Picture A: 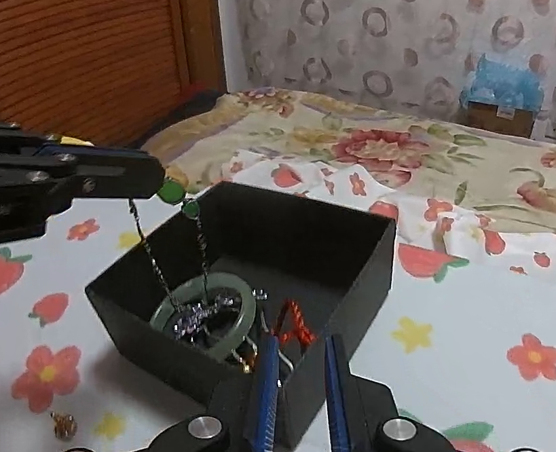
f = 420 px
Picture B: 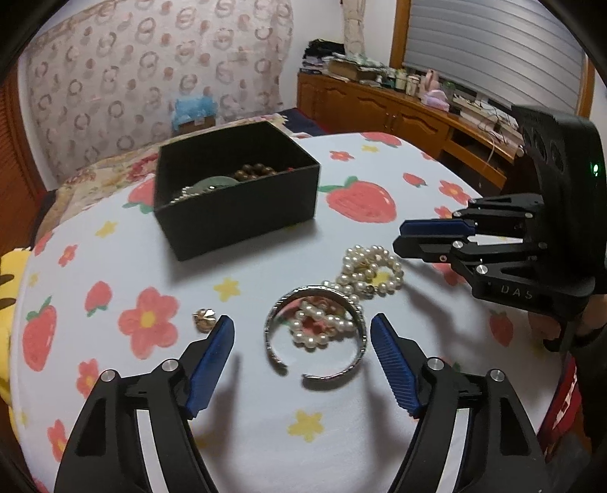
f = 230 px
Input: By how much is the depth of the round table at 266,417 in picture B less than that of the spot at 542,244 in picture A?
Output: 55.0 centimeters.
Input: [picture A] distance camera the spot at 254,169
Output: About 91.1 centimeters.
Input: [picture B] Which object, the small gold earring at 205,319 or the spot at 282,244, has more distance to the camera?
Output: The spot at 282,244.
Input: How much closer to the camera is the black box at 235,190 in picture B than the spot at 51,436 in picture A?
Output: 4.0 centimeters.
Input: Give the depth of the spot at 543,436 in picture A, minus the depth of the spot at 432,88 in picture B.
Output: -85.3 centimeters.
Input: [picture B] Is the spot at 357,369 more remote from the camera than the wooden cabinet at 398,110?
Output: No.
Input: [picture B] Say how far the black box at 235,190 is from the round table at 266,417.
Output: About 14.5 centimeters.
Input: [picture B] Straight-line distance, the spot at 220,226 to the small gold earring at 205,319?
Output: About 6.9 centimeters.
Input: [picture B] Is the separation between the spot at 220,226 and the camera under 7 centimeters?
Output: No.
